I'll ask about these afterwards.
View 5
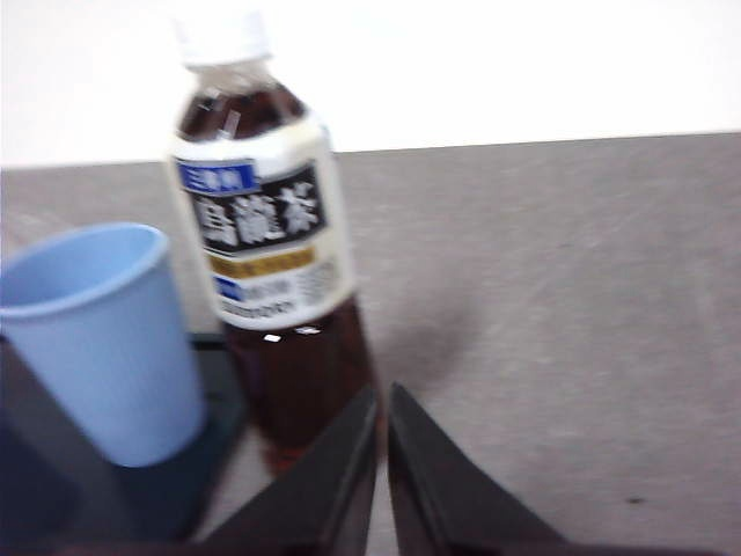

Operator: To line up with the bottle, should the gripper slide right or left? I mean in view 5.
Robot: left
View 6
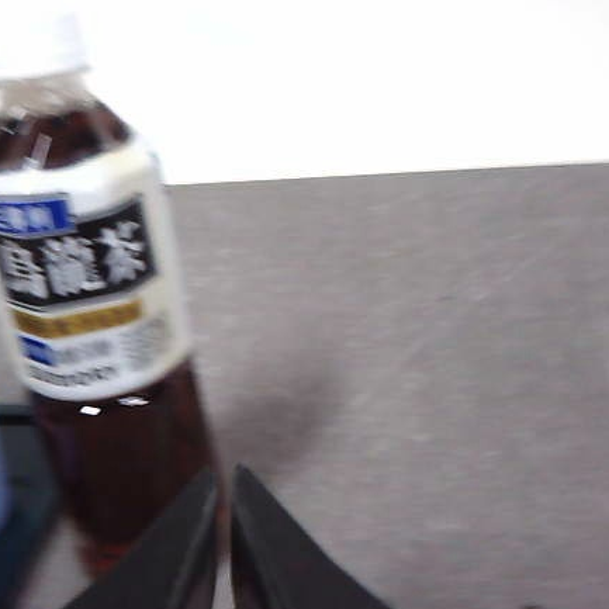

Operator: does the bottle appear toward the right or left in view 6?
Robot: left
